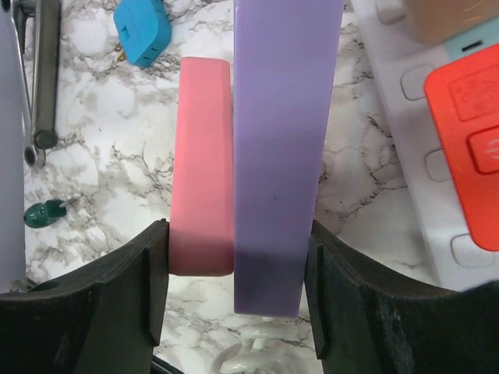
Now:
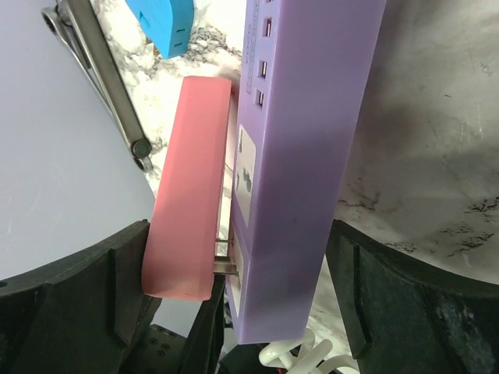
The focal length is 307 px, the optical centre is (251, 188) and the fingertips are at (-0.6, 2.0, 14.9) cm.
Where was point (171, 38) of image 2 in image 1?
[145, 51]
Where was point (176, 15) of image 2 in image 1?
[157, 38]
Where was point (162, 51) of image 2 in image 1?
[130, 57]
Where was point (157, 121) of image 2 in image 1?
[81, 118]
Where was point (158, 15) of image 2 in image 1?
[142, 32]
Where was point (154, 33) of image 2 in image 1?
[130, 43]
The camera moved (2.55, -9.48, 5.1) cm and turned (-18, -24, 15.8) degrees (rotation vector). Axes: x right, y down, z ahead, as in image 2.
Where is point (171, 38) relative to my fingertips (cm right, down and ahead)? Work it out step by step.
In image 1: (145, 51)
Lens distortion: small
With the camera's turn undone = (145, 51) rotated by (18, 24, -15.8) degrees = (219, -46)
Shift in y = -46 − 38 = -84 px
Pixels from centre = -46 − 188 = -234 px
Depth = (focal length × move down − pixels from centre × move ahead) ÷ shift = (307 × (-9.48) − (-234) × 5.1) ÷ (-84) = (-2910.36 − (-1193.4)) ÷ (-84) = -1716.96 ÷ (-84) = 20.4 cm
Right of the camera = (x − centre x) × depth ÷ focal length = (171 − 251) × 20.4 ÷ 307 = -5.3 cm
Down from the camera = (y − centre y) × depth ÷ focal length = (38 − 188) × 20.4 ÷ 307 = -10.0 cm
From the fingertips = (right, down, depth) − fingertips = (-5.3, -10.0, 20.4) − (-0.6, 2.0, 14.9) = (-4.7, -12.0, 5.5) cm
Between the fingers? no
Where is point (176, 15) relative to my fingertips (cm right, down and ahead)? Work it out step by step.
In image 1: (157, 38)
Lens distortion: small
With the camera's turn undone = (157, 38) rotated by (18, 24, -15.8) degrees = (225, -69)
Shift in y = -69 − 15 = -84 px
Pixels from centre = -69 − 188 = -257 px
Depth = (focal length × move down − pixels from centre × move ahead) ÷ shift = (307 × (-9.48) − (-257) × 5.1) ÷ (-84) = (-2910.36 − (-1310.7)) ÷ (-84) = -1599.66 ÷ (-84) = 19.0 cm
Right of the camera = (x − centre x) × depth ÷ focal length = (176 − 251) × 19.0 ÷ 307 = -4.6 cm
Down from the camera = (y − centre y) × depth ÷ focal length = (15 − 188) × 19.0 ÷ 307 = -10.7 cm
From the fingertips = (right, down, depth) − fingertips = (-4.6, -10.7, 19.0) − (-0.6, 2.0, 14.9) = (-4.0, -12.7, 4.1) cm
Between the fingers? no
